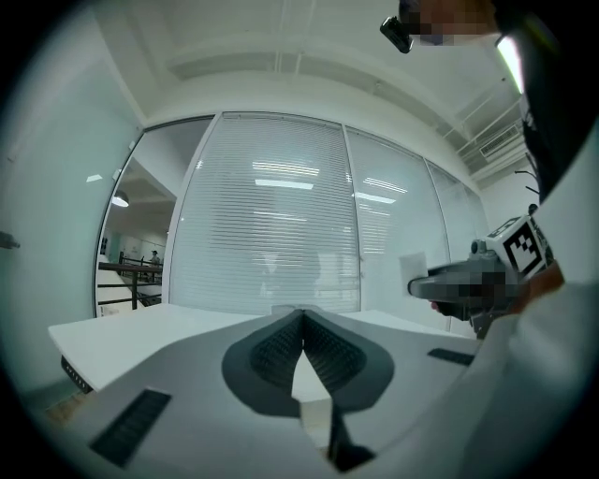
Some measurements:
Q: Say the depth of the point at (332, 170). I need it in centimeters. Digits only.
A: 86.8
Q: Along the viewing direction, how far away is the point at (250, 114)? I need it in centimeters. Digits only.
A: 87.6
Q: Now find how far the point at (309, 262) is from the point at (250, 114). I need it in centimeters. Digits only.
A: 121.4
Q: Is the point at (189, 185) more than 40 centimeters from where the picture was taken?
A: Yes.
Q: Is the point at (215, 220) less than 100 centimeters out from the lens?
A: Yes.
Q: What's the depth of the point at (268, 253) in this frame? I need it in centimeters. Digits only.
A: 70.4
